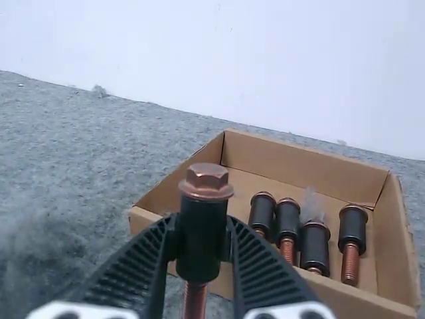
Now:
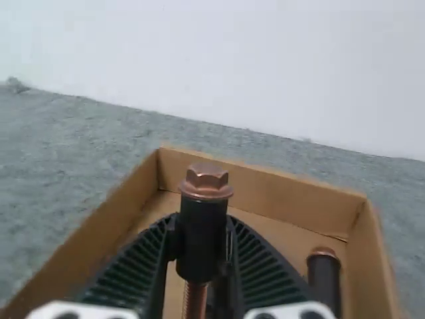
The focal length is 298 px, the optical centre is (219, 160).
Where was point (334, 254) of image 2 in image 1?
[363, 209]
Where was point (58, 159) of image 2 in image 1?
[141, 143]
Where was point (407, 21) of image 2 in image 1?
out of view
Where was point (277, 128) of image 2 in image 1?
[316, 132]
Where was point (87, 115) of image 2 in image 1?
[158, 116]
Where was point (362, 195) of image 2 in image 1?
[386, 169]
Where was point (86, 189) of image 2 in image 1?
[164, 162]
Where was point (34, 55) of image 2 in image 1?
[117, 68]
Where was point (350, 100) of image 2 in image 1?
[381, 109]
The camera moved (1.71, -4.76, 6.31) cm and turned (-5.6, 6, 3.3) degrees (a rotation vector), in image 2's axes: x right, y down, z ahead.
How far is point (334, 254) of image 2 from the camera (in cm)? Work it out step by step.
In image 1: (363, 209)
Lens distortion: small
With the camera's turn undone = (363, 209) rotated by (5.6, -6, -3.3) degrees = (327, 171)
Shift in y = 171 - 254 = -83 px
Pixels from centre = 171 - 160 = 11 px
Depth = (focal length * move down - pixels from centre * move ahead) / shift = (298 * (-4.76) - 11 * 6.31) / (-83) = (-1418.48 - 69.41) / (-83) = -1487.89 / (-83) = 17.9 cm
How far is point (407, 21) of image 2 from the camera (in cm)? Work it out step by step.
In image 1: out of view, so can't triangulate
Estimated depth ≈ 27.8 cm
